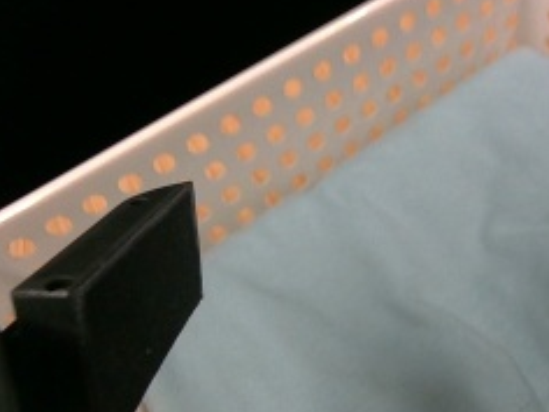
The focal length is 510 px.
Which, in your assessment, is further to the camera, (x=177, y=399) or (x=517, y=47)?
(x=517, y=47)

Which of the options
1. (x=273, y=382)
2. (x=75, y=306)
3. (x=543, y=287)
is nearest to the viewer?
(x=75, y=306)

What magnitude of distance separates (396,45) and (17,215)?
6.50 inches

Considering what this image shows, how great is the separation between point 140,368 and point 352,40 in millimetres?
169

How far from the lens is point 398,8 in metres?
0.209

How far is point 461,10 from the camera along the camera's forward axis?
0.729 ft

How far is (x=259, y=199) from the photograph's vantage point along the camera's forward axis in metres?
0.235

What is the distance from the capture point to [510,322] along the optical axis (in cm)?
14.6

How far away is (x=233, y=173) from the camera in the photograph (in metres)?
0.223

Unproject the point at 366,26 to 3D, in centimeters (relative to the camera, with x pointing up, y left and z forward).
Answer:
(7.6, -3.9, 20.8)

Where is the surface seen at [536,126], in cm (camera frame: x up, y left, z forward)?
(3.2, -10.5, 18.8)

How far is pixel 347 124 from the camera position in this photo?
0.233 m

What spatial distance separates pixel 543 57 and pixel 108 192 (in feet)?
0.637

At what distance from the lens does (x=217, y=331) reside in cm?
18.7

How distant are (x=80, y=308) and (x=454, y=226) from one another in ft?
0.481

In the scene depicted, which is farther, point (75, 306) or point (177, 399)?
point (177, 399)

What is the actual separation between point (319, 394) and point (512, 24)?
202 mm

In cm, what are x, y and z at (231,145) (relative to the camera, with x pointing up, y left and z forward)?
(2.5, 1.7, 21.5)

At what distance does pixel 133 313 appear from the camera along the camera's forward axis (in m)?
0.077

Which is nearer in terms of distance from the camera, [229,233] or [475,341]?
[475,341]

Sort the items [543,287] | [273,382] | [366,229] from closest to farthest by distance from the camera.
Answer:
1. [543,287]
2. [273,382]
3. [366,229]

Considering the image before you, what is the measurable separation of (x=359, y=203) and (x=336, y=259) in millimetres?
27

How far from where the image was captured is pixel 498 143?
0.194 metres
